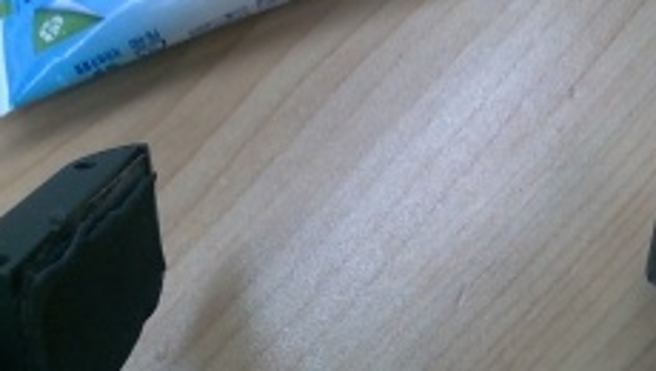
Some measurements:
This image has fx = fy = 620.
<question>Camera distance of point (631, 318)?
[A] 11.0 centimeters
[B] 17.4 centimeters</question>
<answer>[A] 11.0 centimeters</answer>
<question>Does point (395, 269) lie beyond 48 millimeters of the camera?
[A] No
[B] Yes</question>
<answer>[B] Yes</answer>
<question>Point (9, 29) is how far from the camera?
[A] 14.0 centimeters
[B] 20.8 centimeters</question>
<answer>[A] 14.0 centimeters</answer>
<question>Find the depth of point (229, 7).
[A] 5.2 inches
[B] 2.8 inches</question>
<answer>[A] 5.2 inches</answer>
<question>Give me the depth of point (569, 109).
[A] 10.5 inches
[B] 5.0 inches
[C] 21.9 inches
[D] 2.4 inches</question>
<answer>[B] 5.0 inches</answer>
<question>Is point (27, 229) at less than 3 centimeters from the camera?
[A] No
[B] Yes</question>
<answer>[A] No</answer>
